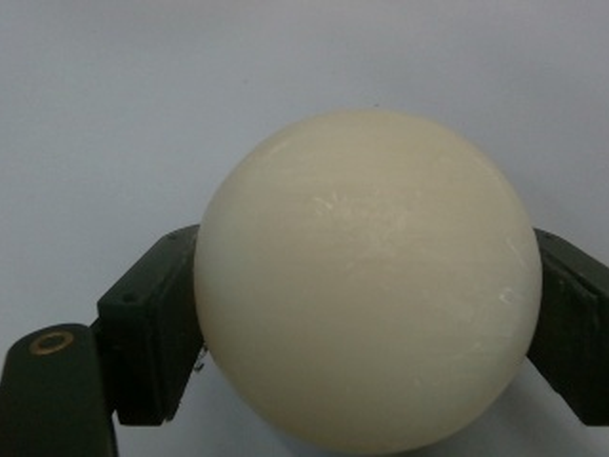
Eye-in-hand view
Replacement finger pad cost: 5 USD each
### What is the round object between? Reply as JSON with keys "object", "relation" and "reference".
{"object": "round object", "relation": "between", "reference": "two dark gripper fingers"}

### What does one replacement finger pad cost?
5 USD

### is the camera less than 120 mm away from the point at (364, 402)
Yes

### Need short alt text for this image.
A smooth cream ball between dark gripper fingers, above a plain pale surface.

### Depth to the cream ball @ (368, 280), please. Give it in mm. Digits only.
67

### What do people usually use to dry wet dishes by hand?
A dish towel

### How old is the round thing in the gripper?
Can't tell its age from a photo.

